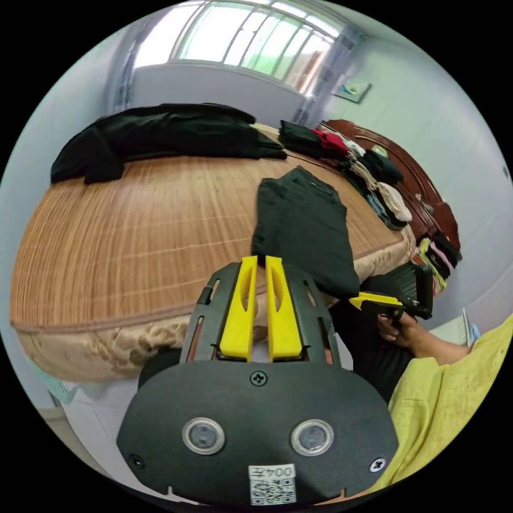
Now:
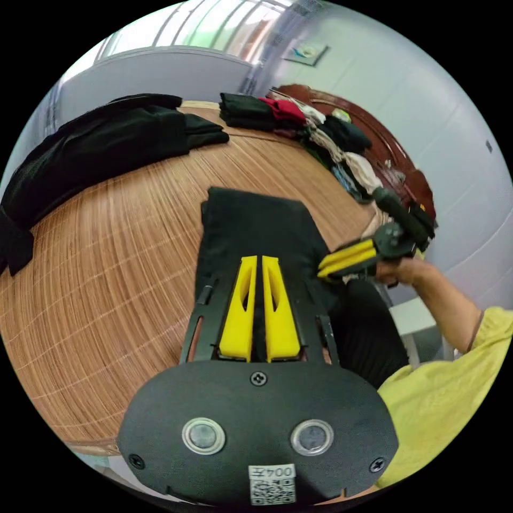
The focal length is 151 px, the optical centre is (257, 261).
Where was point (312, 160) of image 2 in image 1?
[350, 186]
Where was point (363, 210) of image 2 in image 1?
[391, 233]
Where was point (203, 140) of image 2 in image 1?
[269, 153]
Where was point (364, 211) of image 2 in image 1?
[392, 234]
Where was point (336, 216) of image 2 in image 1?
[365, 227]
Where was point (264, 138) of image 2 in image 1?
[313, 163]
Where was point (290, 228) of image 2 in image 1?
[329, 214]
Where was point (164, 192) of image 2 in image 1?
[244, 176]
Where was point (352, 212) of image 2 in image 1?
[380, 231]
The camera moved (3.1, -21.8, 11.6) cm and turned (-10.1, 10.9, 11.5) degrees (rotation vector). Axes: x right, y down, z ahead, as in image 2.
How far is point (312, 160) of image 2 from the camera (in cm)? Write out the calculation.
In image 1: (350, 186)
Lens distortion: too large to triangulate
Depth by eye ≈ 101.6 cm
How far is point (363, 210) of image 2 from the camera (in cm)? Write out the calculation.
In image 1: (391, 233)
Lens distortion: too large to triangulate
Depth by eye ≈ 95.1 cm
